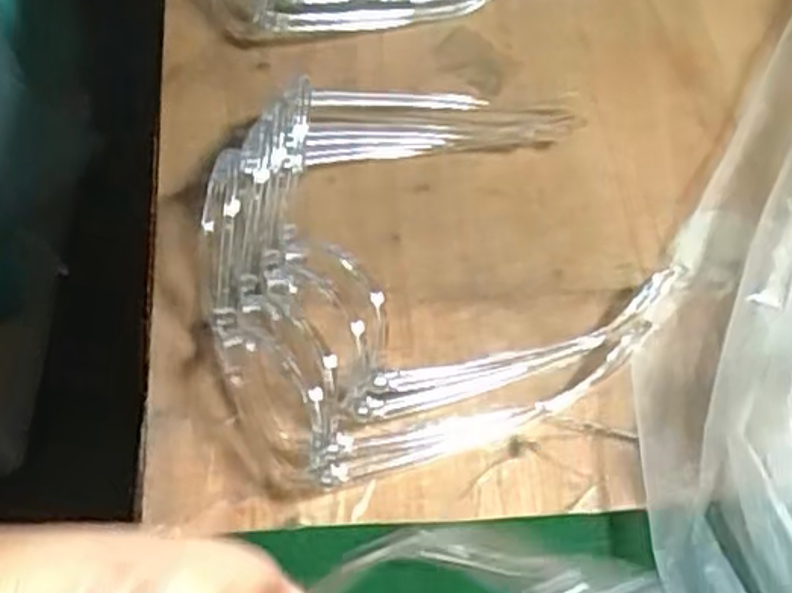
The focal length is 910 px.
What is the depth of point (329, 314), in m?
0.336
